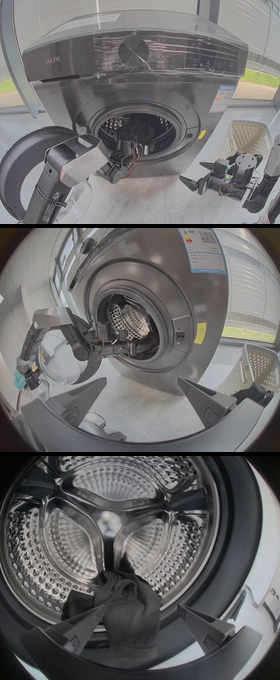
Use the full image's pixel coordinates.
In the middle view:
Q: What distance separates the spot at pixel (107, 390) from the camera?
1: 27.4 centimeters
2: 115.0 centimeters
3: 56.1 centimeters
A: 3
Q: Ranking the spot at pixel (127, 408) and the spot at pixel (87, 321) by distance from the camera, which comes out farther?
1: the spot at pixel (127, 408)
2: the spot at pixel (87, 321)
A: 1
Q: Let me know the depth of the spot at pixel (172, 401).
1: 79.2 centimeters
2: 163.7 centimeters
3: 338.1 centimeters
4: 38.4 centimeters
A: 4
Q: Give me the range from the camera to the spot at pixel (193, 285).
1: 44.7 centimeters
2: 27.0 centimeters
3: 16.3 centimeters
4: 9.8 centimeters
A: 4
